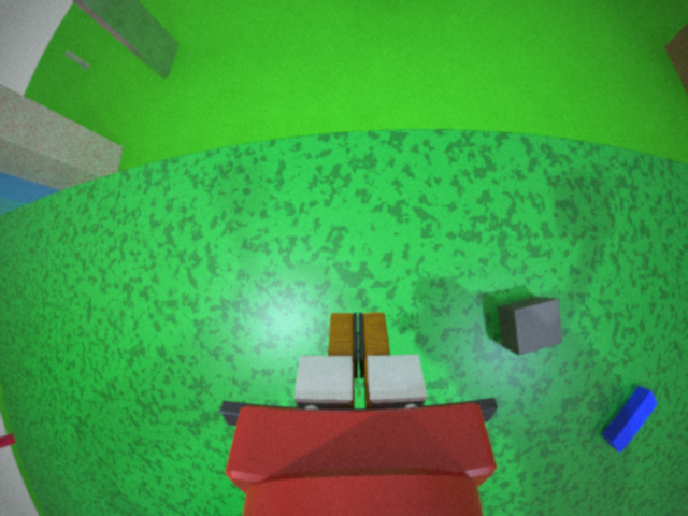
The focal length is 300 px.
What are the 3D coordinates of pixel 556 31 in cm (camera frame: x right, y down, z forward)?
(109.8, -117.0, 98.4)

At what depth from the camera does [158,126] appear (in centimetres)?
125.8

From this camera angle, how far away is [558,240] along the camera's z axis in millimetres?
225

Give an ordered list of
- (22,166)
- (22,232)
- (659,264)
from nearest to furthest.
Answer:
(659,264) → (22,232) → (22,166)

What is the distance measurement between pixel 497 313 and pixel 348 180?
0.561 feet

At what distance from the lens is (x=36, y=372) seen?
32.3 centimetres

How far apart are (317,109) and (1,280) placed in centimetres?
120.0

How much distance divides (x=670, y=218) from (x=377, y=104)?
1.07m

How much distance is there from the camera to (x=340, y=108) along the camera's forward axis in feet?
3.63

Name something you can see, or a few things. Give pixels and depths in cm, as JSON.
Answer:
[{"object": "block", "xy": [530, 325], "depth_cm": 19.0}]

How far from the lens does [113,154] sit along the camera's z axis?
122.5 cm

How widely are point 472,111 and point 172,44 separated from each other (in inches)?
64.83

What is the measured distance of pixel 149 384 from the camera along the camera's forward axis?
0.28 m

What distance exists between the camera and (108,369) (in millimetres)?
288

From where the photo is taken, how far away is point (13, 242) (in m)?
0.36

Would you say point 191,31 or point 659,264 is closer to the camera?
point 659,264

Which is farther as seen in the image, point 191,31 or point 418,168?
point 191,31

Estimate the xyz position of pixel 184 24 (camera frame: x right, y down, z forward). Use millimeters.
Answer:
(-1013, -1484, 1336)
